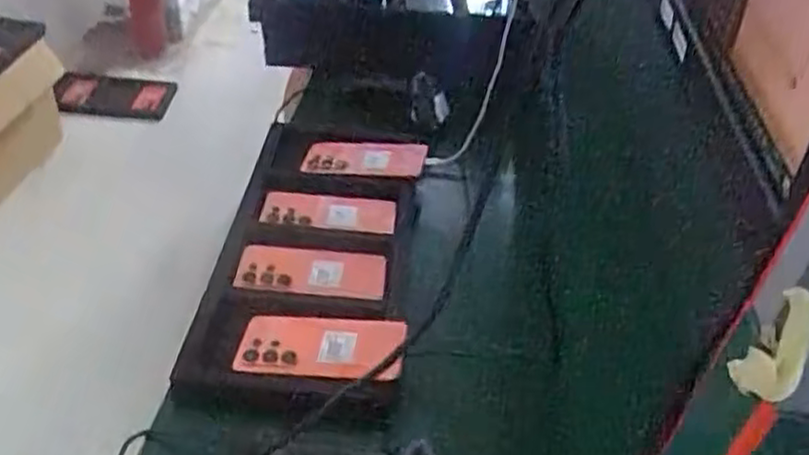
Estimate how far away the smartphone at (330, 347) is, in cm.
74.4
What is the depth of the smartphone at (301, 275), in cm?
84.1
